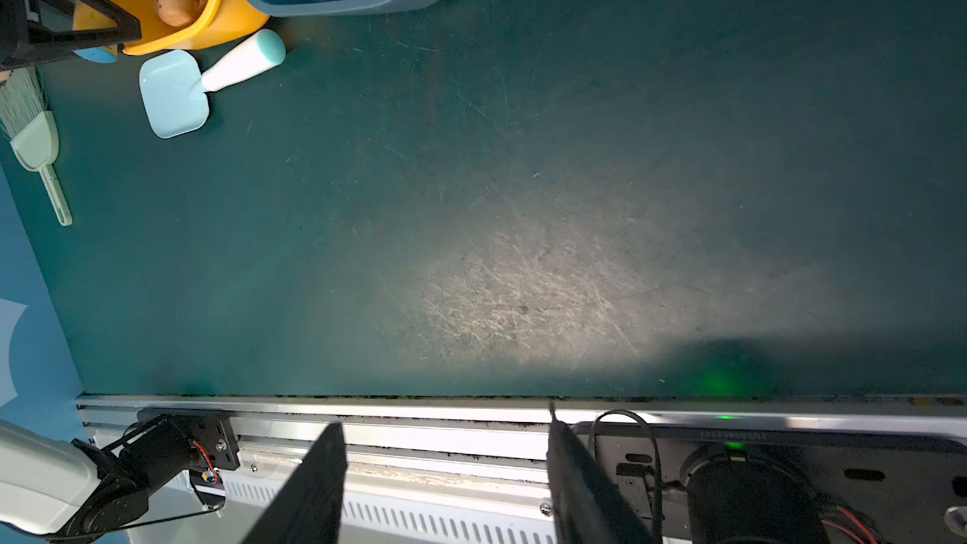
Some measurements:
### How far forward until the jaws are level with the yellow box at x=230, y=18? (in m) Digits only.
0.261

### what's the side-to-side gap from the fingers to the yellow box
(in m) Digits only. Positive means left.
+0.158

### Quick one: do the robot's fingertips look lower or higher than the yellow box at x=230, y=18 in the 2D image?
lower

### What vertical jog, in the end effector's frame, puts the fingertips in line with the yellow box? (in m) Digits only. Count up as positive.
+0.084

